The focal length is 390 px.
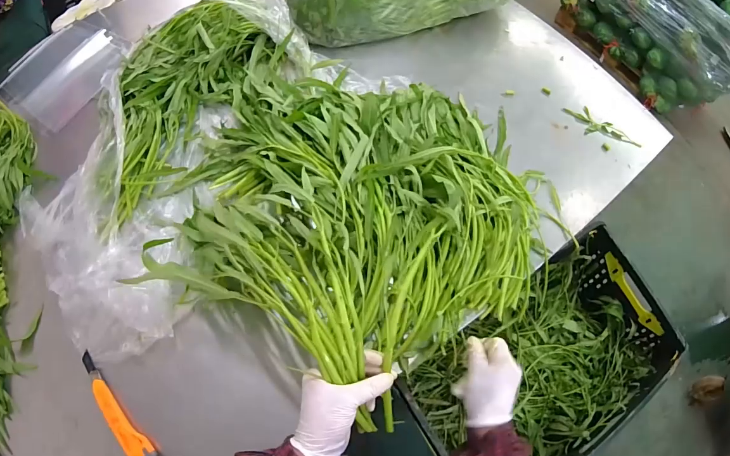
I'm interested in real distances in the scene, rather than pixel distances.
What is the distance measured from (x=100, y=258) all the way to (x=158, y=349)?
0.16 metres

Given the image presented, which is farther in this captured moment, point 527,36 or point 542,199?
point 527,36

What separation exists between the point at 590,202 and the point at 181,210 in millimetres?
726

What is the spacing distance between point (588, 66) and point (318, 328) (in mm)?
1002

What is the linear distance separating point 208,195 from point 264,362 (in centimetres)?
27.7

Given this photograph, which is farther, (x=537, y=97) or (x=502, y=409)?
(x=537, y=97)

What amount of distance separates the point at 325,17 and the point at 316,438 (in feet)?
2.49

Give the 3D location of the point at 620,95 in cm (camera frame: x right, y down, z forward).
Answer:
(69.4, -35.9, 85.0)

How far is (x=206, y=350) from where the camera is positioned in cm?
47.3

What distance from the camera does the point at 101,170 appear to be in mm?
521

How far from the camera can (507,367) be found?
39.7cm

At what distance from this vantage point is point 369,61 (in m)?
0.85

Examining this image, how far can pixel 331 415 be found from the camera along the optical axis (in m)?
0.34

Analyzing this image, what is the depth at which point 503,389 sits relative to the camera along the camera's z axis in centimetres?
38.4

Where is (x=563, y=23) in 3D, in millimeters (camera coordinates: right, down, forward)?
(1517, -1583, 2419)

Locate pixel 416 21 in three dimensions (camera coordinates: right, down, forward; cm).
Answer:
(11.3, -48.2, 81.4)

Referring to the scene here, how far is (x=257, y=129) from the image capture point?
1.976ft

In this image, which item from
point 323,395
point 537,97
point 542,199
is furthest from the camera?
point 537,97

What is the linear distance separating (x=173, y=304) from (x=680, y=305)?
7.037ft

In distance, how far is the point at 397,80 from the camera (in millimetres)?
749

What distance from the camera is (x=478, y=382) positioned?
39.5 cm

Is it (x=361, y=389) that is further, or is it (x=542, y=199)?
(x=542, y=199)

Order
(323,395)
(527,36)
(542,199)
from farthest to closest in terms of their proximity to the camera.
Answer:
(527,36)
(542,199)
(323,395)
